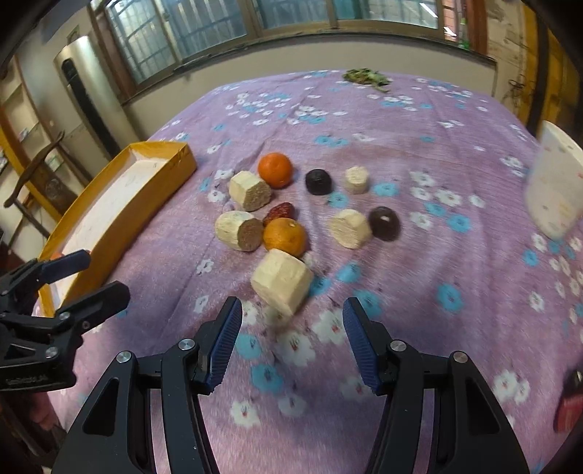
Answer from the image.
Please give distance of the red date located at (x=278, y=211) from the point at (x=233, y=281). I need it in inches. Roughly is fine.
Approximately 3 in.
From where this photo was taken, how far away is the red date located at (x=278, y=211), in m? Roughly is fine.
Approximately 0.18 m.
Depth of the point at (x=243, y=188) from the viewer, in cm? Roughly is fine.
Approximately 19 cm.
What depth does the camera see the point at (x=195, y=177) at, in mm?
Approximately 272 mm.
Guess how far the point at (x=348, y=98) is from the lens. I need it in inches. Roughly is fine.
Approximately 13 in.
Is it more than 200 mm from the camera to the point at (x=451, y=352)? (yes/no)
No.
